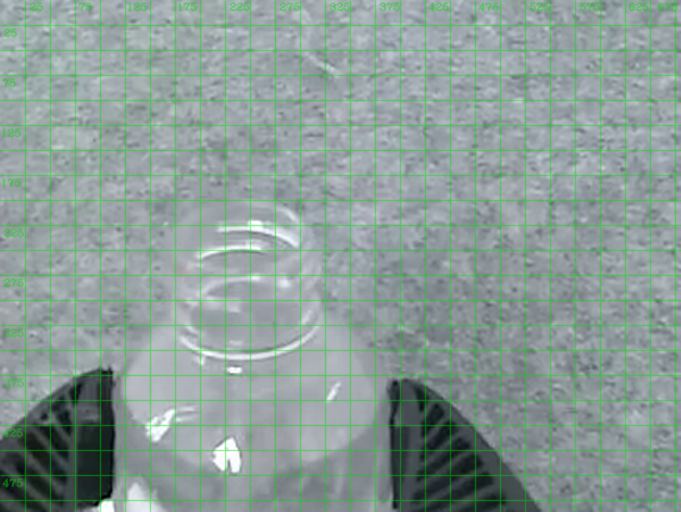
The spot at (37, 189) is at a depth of thirty-five centimetres.
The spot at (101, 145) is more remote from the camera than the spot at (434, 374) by six centimetres.
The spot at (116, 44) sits forty centimetres from the camera.
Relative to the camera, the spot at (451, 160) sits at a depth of thirty-seven centimetres.
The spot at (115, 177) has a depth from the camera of thirty-five centimetres.
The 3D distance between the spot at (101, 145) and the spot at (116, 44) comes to seven centimetres.
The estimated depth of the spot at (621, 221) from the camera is thirty-five centimetres.
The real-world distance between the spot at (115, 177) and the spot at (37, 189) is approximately three centimetres.
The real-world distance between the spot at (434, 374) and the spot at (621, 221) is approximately ten centimetres.
